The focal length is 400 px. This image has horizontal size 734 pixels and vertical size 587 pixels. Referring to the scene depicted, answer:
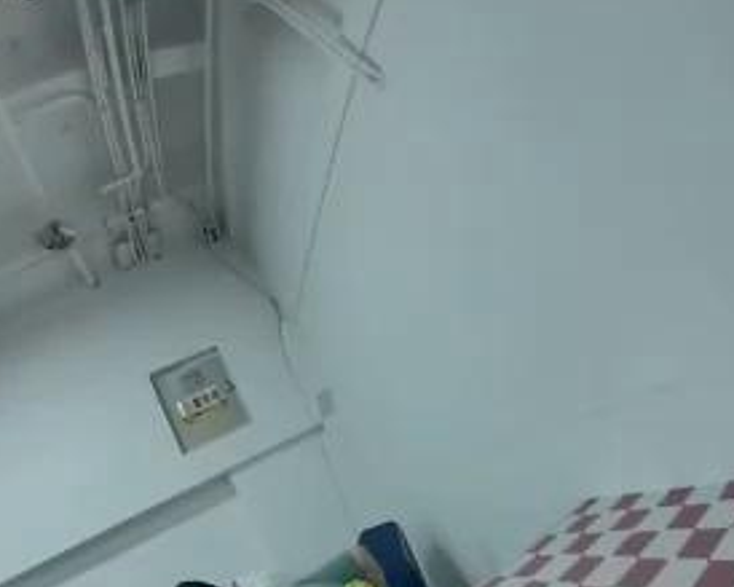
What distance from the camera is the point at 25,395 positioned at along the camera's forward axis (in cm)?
206.2

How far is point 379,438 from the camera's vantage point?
1.989 meters

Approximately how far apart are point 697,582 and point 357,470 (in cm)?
215.8

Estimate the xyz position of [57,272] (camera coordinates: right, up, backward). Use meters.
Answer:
(-2.033, 0.273, -2.410)

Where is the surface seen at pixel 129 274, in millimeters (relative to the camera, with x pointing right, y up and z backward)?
(-1629, 209, -2676)

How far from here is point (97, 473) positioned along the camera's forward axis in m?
1.965

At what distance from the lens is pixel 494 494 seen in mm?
1253

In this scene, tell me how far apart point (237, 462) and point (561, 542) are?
6.627 feet

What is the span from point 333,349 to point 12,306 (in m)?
2.250

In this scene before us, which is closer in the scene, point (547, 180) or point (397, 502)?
point (547, 180)

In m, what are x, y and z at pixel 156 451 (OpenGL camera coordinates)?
(-1.281, -0.876, -2.131)

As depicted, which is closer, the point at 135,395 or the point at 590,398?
the point at 590,398

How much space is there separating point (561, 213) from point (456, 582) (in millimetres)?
1869

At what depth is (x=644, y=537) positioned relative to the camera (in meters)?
0.551

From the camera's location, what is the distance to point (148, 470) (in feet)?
6.769

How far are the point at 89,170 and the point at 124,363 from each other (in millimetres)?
1188

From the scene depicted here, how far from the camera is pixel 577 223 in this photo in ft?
2.602

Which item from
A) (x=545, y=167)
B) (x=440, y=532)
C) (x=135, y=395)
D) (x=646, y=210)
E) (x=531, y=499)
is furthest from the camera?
(x=135, y=395)

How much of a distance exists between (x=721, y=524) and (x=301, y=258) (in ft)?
6.433

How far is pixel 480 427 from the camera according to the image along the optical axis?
1239 millimetres

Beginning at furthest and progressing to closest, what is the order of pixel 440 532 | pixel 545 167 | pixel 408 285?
pixel 440 532 → pixel 408 285 → pixel 545 167

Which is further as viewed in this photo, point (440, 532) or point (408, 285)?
point (440, 532)

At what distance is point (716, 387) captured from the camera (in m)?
0.583
